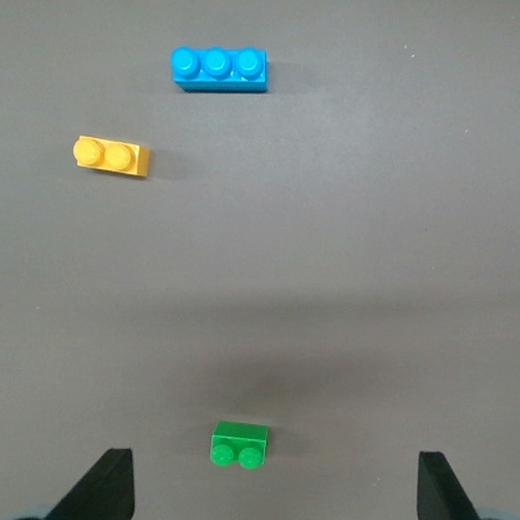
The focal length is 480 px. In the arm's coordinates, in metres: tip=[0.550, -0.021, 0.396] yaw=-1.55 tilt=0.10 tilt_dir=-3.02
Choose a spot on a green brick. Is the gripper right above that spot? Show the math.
Green brick: at (239, 442)
Where the gripper would land: (296, 268)
Error right in the image ≈ -0.070 m
Error up in the image ≈ -0.198 m
Image right, in the arm's axes = (cos(yaw), sin(yaw)) = (cos(-1.55), sin(-1.55)) = (0.021, -1.000)
Image up, in the arm's axes = (-sin(yaw), cos(yaw)) = (1.000, 0.021)
Move = error right × image right + error up × image up = -0.070 × (0.021, -1.000) + (-0.198) × (1.000, 0.021) = (-0.199, 0.066) m
New position = tip + move = (0.550, -0.021) + (-0.199, 0.066) = (0.351, 0.045) m
Distance to move = √((-0.199)² + 0.066²) = 0.210 m
Lined up (within 0.02 m)? 0.210 ≥ 0.02, so no
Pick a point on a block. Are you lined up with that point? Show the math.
Block: at (214, 69)
Where the gripper would land: (296, 268)
Error right in the image ≈ -0.075 m
Error up in the image ≈ 0.209 m
Image right, in the arm's axes = (cos(yaw), sin(yaw)) = (cos(-1.55), sin(-1.55)) = (0.021, -1.000)
Image up, in the arm's axes = (-sin(yaw), cos(yaw)) = (1.000, 0.021)
Move = error right × image right + error up × image up = -0.075 × (0.021, -1.000) + 0.209 × (1.000, 0.021) = (0.207, 0.079) m
New position = tip + move = (0.550, -0.021) + (0.207, 0.079) = (0.757, 0.058) m
Distance to move = √(0.207² + 0.079²) = 0.222 m
Lined up (within 0.02 m)? 0.222 ≥ 0.02, so no
